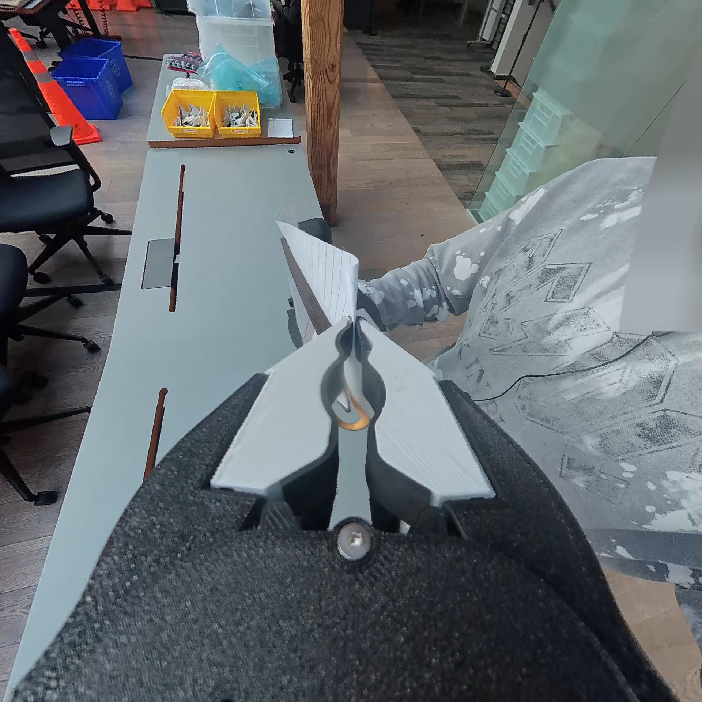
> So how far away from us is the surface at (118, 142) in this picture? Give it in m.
2.80 m
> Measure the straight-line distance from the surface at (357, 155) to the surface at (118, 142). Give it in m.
2.28 m
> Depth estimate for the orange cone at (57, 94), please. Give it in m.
2.46 m
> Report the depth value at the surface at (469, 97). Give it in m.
4.05 m
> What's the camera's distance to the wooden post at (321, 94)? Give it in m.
1.64 m
